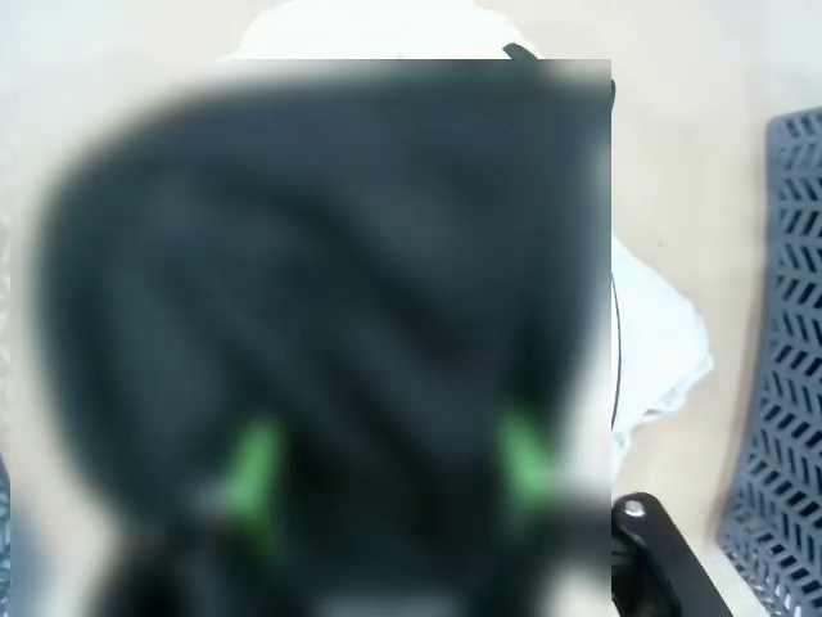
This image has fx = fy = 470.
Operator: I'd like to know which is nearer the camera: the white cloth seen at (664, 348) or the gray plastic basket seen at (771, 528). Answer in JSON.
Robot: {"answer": "white cloth"}
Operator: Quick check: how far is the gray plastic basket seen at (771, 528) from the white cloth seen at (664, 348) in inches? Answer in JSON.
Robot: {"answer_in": 6.1}
